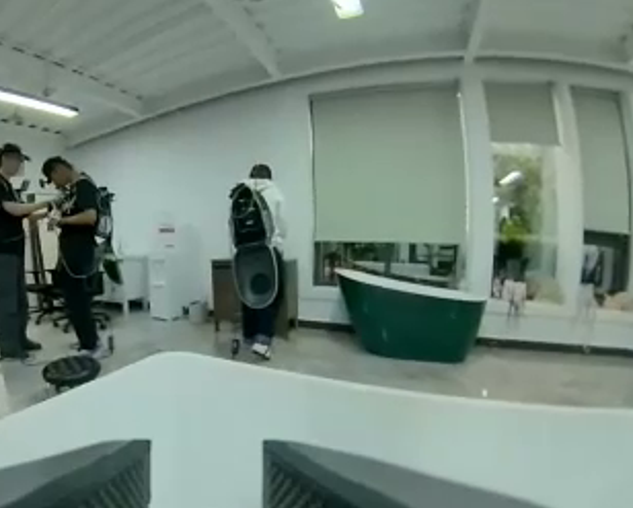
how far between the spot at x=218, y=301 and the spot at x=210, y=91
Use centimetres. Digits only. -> 240.8
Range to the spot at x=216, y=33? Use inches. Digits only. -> 98.4
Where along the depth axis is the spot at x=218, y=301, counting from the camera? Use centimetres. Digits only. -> 292.7
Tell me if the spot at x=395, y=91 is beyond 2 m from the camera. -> yes
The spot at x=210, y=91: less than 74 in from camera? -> no
